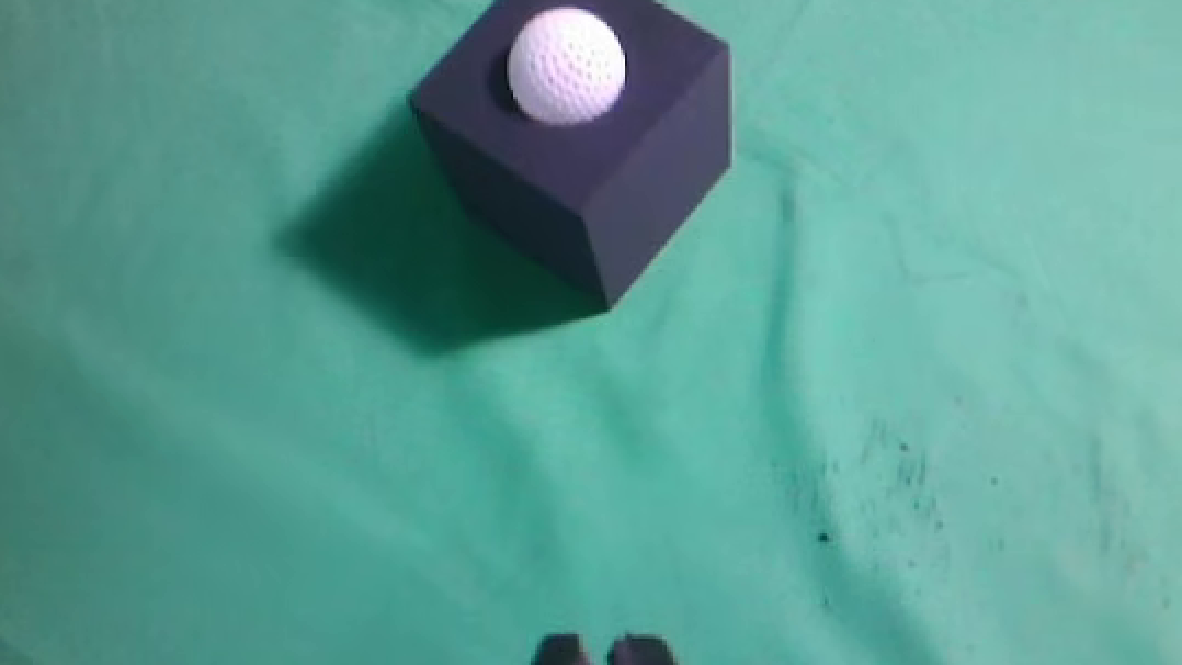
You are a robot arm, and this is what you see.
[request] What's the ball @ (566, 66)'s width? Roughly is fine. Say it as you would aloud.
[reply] Forty millimetres.
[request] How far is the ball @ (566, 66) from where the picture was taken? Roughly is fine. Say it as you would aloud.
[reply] Three hundred fifty-six millimetres.
